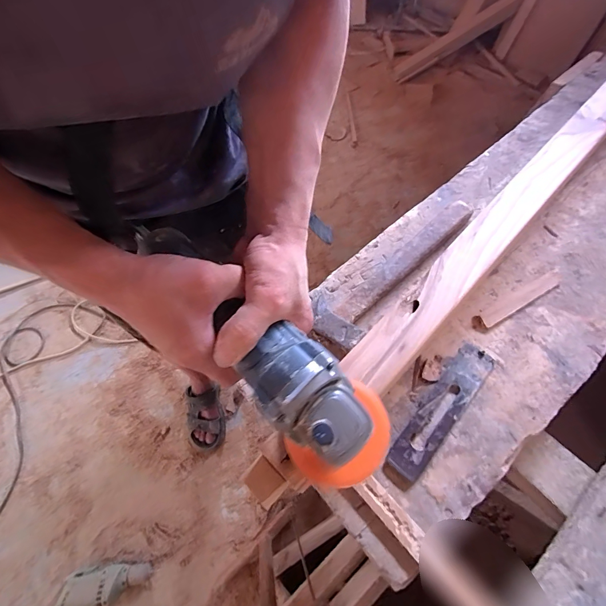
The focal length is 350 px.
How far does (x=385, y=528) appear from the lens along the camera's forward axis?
340 millimetres

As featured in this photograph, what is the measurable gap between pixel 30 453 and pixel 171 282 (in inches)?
48.05

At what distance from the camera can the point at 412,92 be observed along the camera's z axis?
6.003 ft

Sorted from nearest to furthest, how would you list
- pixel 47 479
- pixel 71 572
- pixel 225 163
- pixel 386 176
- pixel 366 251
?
pixel 225 163 → pixel 366 251 → pixel 71 572 → pixel 47 479 → pixel 386 176

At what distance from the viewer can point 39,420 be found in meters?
1.127

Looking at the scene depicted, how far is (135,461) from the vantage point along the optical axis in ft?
3.451

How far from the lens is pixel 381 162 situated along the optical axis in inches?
63.50

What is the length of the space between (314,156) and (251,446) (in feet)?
3.048

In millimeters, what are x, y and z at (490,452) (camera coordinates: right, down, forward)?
(197, 158, 368)

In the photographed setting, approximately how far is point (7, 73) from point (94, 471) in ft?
3.837

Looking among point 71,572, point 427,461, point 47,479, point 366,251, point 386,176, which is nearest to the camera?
point 427,461

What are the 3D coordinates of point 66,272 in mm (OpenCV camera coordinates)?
(-165, -21, 244)

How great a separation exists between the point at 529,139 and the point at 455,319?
38.9cm

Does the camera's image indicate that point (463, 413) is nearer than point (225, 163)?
Yes

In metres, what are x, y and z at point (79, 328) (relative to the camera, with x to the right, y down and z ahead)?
(-0.809, 0.092, 1.266)

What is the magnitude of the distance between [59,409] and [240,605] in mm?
807

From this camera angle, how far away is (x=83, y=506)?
1005 millimetres

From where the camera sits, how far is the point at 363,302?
0.442 metres

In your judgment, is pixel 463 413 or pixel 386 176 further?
pixel 386 176

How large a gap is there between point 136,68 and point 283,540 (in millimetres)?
1016

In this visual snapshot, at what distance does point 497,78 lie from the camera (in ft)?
5.940

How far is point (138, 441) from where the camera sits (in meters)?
1.081

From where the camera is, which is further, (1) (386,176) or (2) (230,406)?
(1) (386,176)
